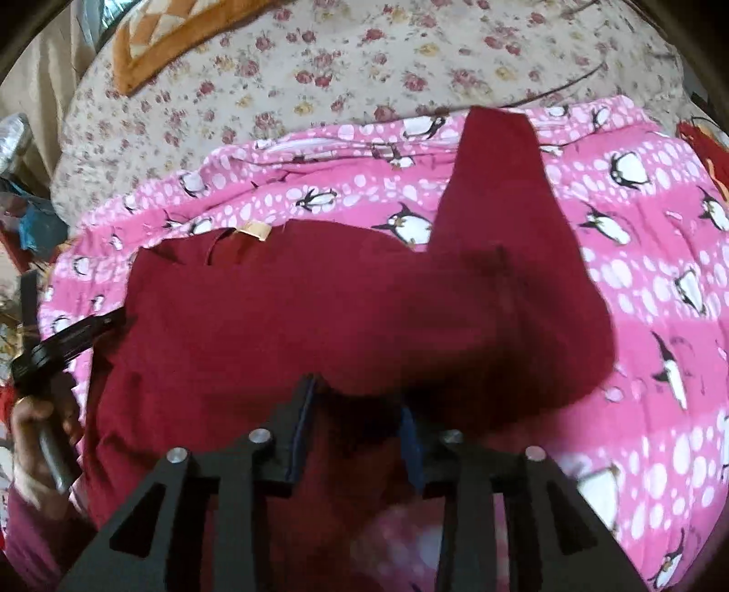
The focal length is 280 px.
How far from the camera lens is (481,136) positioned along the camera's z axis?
0.22m

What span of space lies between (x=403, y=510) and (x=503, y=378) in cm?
8.2

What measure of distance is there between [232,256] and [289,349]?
14.2 centimetres

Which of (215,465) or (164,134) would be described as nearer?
(215,465)

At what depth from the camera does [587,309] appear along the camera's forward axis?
0.410ft

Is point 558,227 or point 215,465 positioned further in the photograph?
point 558,227

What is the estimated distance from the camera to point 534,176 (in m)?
0.21

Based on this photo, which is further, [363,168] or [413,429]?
[363,168]

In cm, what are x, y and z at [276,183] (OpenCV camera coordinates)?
(-9.6, -16.2, 32.0)

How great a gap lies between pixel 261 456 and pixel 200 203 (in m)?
0.39

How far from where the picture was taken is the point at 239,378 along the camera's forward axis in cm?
17.0

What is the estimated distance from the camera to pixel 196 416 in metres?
0.16

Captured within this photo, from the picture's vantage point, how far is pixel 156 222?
388 millimetres

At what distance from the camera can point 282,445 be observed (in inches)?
2.96

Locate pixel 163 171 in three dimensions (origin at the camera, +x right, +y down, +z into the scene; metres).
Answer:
(-0.324, -0.240, 0.354)

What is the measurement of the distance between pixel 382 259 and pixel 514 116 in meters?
0.24

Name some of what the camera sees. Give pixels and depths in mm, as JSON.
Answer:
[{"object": "cream tag", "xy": [255, 228], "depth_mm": 261}, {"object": "red shirt", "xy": [283, 318], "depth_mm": 186}]

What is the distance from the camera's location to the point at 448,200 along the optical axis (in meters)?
0.21
